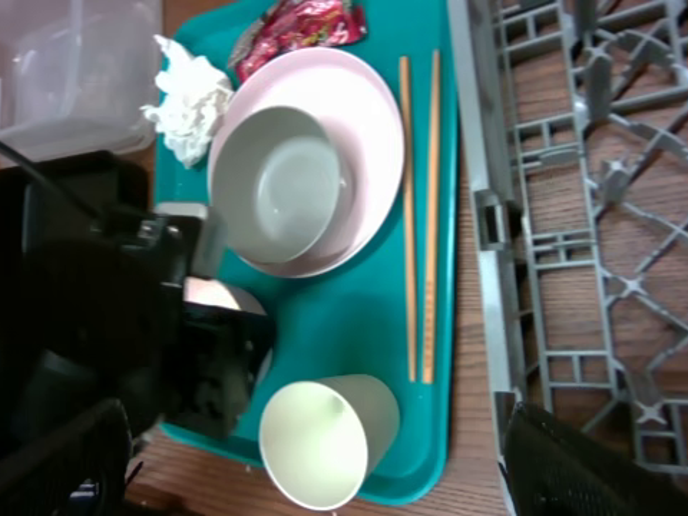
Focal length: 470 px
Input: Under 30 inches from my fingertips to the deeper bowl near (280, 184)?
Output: Yep
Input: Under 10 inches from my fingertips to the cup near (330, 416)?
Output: Yep
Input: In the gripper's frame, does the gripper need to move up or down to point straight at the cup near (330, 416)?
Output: Down
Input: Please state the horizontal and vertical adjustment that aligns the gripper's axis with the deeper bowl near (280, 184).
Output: Left by 1.3 inches and down by 1.5 inches
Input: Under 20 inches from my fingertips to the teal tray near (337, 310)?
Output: Yep
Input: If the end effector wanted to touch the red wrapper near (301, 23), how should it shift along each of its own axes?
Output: Left by 0.5 inches, up by 3.4 inches and forward by 13.4 inches
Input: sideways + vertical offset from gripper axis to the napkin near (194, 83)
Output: Left by 4.6 inches and up by 1.5 inches
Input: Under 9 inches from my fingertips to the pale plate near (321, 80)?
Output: Nope
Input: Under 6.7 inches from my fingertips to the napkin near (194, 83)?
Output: Nope
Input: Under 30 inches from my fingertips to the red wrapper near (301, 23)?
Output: Yep
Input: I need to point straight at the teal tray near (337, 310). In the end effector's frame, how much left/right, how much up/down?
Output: Right by 0.6 inches and down by 4.8 inches
